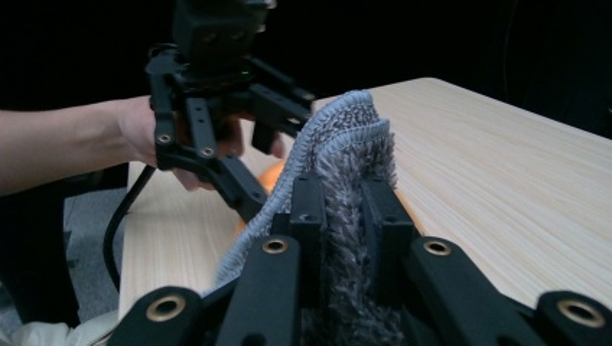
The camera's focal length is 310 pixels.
farther from camera (pixel 513,147 vs pixel 386,330) ... pixel 513,147
sensor-to-pixel 253,114 distance (inches) ... 8.6
distance camera to pixel 540,182 (inches) ... 13.7
pixel 491,48 distance from viewpoint (inches) ... 54.4
camera proximity pixel 146,154 vs pixel 416,291 ... pixel 416,291
spatial distance pixel 146,154 to pixel 540,182 (inches) ... 16.1
